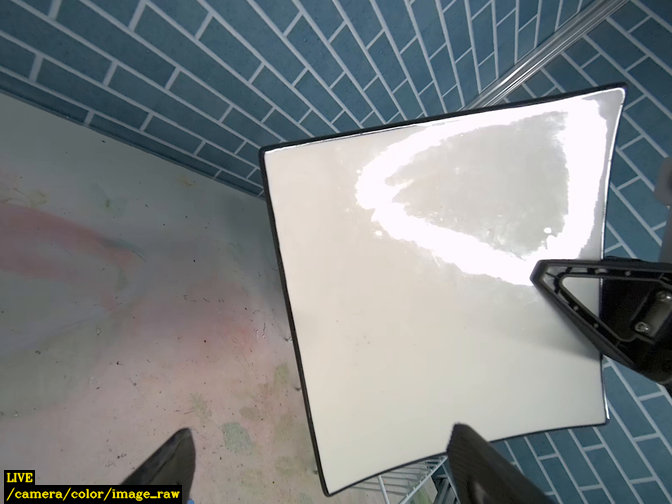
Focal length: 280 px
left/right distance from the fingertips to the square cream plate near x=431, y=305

6.8 cm to the right.

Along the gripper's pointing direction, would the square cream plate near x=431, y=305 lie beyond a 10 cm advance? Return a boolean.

False

